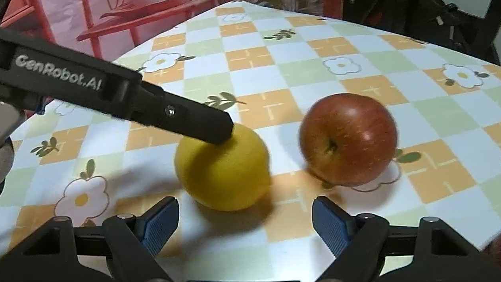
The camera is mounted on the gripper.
Input: Quick one: is the big lemon located at <229, 176> under 2.6 cm wide? (Y/N)
Output: N.
Input: How far away does the big lemon located at <229, 176> sit from the point where this was shot in centimeters? Leave out the unit.
Output: 16
